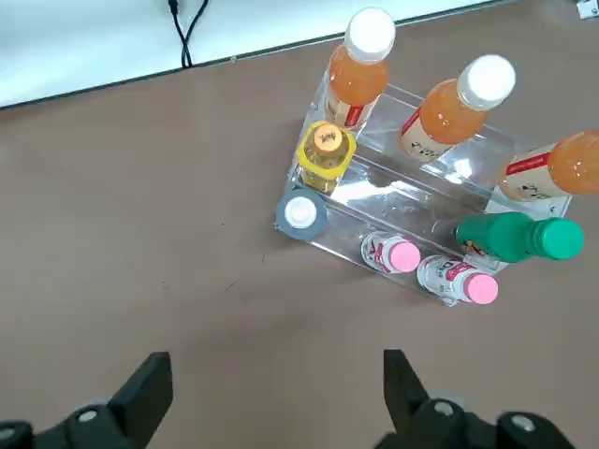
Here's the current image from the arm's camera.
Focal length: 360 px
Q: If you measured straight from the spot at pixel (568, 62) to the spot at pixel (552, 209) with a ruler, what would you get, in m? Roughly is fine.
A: Close to 0.38 meters.
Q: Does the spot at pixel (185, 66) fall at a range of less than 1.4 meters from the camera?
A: Yes.
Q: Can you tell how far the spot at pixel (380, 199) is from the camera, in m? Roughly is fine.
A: Somewhere near 0.59 meters.
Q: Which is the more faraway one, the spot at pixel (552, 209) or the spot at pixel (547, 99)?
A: The spot at pixel (547, 99) lies farther out.
